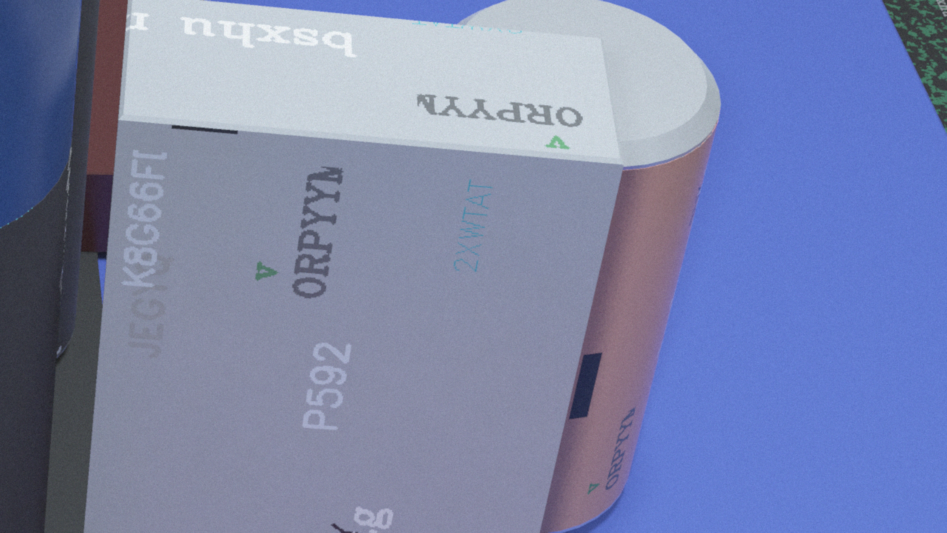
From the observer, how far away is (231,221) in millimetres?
510

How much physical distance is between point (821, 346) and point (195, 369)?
0.859 feet

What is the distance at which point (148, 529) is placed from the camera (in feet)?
1.834

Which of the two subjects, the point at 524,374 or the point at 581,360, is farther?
the point at 581,360

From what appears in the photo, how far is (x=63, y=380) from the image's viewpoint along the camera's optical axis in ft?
2.247

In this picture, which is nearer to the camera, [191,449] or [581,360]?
[191,449]

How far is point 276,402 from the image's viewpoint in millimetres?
539

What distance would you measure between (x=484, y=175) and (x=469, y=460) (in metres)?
0.073

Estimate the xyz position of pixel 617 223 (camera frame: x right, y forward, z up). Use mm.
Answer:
(32, 605, 10)

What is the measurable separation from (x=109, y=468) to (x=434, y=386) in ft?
0.226

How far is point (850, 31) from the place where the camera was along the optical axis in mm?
877

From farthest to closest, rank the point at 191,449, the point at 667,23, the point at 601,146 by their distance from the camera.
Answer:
the point at 667,23, the point at 191,449, the point at 601,146

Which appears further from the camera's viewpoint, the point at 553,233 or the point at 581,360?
the point at 581,360

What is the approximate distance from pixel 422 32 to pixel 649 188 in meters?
0.092

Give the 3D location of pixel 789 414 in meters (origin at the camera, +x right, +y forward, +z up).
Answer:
(0.084, 0.722, -0.039)

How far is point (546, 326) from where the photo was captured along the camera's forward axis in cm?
53.0

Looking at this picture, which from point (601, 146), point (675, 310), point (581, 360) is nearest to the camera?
point (601, 146)

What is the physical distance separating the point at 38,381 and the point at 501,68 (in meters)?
0.109

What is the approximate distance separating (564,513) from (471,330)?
14.3 cm

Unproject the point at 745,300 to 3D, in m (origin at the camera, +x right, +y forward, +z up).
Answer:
(0.076, 0.758, -0.009)

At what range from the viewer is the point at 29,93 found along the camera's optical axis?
477mm

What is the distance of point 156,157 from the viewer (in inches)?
19.66

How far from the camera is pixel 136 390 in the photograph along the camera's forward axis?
0.535 m
